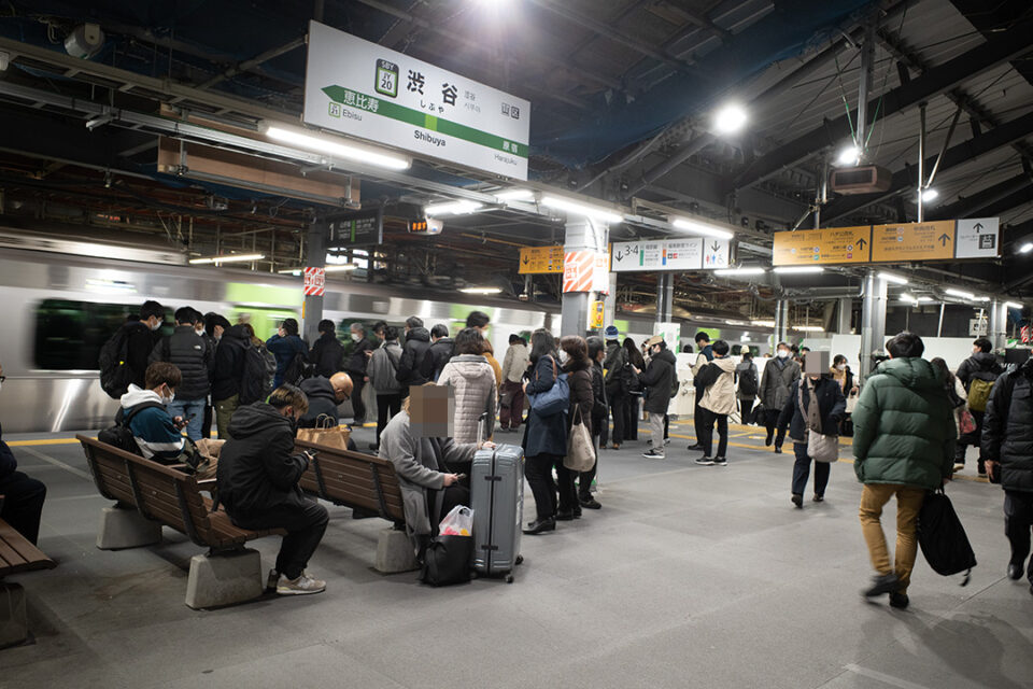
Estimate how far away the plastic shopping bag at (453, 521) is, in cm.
450.4
